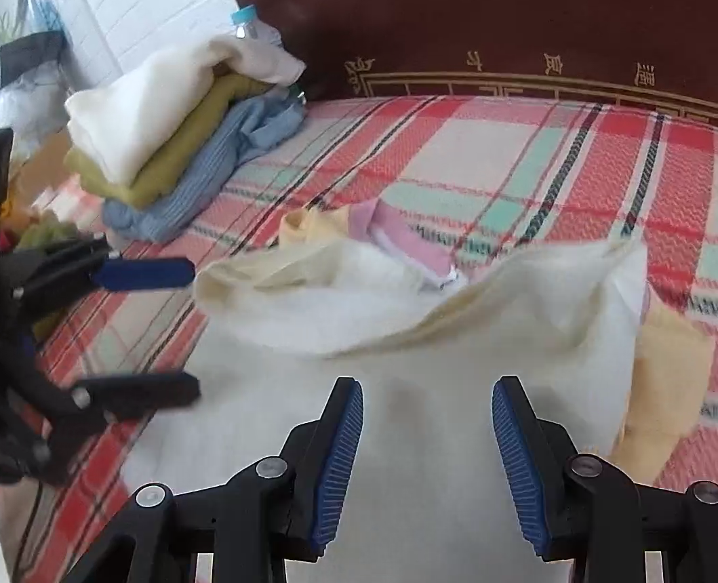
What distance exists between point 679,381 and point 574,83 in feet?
0.839

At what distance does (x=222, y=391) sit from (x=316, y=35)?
39.1 centimetres

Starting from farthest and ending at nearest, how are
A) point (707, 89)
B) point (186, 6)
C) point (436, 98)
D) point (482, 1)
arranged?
point (186, 6) > point (436, 98) > point (482, 1) > point (707, 89)

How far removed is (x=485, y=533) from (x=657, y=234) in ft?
0.531

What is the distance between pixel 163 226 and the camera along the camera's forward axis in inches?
13.98

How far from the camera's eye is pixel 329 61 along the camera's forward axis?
16.72 inches

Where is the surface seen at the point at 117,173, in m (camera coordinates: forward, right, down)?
(0.313, -0.216, -0.099)

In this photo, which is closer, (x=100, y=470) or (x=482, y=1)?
(x=100, y=470)

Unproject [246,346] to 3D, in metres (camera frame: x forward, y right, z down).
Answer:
(0.205, -0.057, 0.028)

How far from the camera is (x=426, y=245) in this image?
224 mm

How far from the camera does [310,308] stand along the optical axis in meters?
0.182

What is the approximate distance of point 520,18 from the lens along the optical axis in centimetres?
25.6

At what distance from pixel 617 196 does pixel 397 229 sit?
0.128 m

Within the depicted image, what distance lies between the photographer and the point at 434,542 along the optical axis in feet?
0.397

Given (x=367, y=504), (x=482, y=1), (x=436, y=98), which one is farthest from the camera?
(x=436, y=98)

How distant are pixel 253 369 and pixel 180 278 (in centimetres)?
6.7

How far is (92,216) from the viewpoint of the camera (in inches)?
22.22

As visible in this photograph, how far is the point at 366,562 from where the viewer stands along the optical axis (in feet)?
0.410

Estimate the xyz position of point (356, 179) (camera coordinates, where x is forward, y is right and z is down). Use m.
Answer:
(0.301, -0.003, -0.081)

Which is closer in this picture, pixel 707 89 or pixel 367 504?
pixel 367 504

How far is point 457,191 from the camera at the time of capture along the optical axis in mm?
249

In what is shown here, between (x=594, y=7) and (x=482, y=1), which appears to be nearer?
(x=594, y=7)

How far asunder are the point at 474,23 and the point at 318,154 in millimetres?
175
